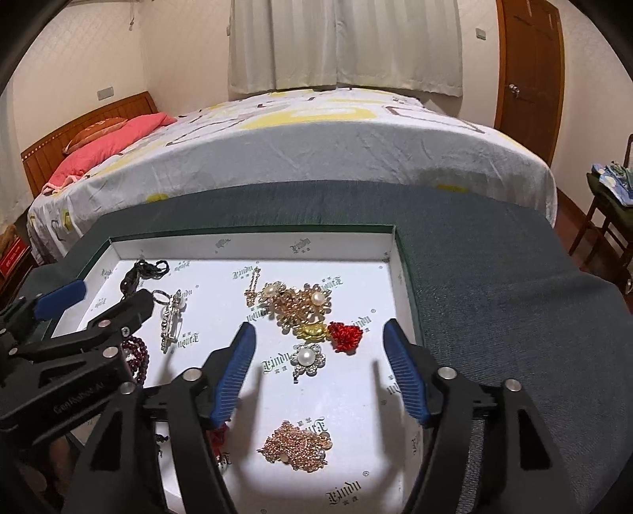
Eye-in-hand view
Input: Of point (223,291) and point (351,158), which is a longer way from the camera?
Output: Point (351,158).
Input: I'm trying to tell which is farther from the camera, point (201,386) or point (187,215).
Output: That would be point (187,215).
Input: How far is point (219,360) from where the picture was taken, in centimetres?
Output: 7.9 cm or so.
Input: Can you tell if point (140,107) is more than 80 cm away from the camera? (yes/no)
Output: yes
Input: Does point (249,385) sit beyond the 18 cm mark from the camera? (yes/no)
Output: no
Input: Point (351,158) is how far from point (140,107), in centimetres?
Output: ~216.2 cm
